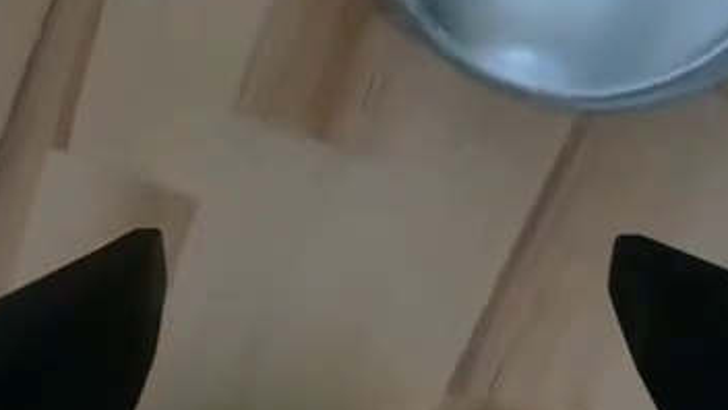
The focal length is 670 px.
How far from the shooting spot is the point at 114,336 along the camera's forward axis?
0.09 metres

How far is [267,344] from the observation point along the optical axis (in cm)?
21.1

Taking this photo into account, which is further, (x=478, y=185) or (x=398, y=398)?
(x=398, y=398)

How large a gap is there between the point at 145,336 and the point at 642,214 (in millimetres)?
156

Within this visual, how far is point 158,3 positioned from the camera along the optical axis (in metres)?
0.18

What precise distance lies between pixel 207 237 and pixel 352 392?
6.8cm

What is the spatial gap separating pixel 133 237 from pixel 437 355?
0.13 m

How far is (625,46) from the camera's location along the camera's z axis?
0.10 metres

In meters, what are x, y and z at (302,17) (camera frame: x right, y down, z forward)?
(-0.017, -0.052, 0.182)

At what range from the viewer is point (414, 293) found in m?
0.21

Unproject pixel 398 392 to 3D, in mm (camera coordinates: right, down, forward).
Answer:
(11, 59, 218)

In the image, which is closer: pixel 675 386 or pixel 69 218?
pixel 675 386

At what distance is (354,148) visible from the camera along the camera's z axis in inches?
7.61

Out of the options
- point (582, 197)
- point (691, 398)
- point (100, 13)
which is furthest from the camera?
point (582, 197)

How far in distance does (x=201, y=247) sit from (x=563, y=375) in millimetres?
120

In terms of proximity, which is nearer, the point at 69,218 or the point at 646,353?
the point at 646,353

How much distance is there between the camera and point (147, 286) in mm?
95

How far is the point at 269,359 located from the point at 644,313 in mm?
136

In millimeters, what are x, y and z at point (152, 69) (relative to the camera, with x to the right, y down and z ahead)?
(-60, -38, 185)

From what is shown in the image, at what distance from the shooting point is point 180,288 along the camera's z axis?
205 millimetres

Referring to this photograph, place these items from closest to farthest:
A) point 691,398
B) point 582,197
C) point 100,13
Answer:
1. point 691,398
2. point 100,13
3. point 582,197

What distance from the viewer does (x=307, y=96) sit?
188 millimetres

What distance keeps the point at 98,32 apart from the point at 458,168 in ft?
0.36
